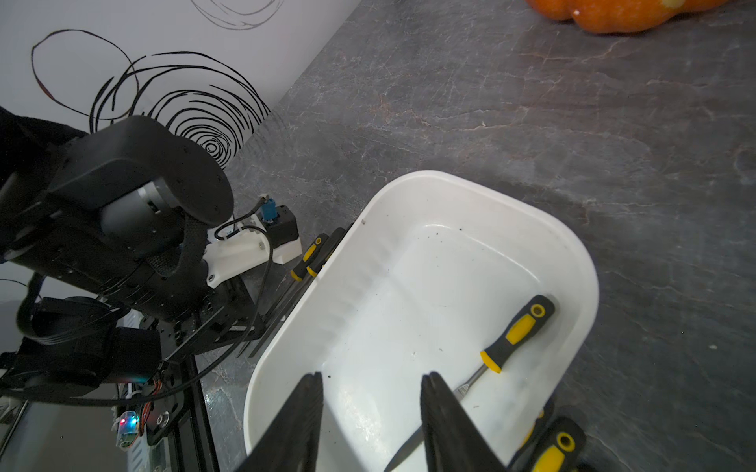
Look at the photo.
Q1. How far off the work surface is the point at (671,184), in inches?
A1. 0.0 inches

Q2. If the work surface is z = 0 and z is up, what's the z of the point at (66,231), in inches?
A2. 7.7 inches

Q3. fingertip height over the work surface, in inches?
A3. 5.5 inches

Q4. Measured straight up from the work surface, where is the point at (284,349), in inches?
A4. 2.1 inches

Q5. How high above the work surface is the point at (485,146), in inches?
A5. 0.0 inches

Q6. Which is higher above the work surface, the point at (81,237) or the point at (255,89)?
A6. the point at (81,237)

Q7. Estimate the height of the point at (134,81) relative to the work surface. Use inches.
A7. 6.5 inches

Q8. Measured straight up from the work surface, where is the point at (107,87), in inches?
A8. 7.3 inches

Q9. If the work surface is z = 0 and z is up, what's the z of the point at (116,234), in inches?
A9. 7.1 inches

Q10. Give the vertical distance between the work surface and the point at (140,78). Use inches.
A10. 6.4 inches

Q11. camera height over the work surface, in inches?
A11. 9.3 inches

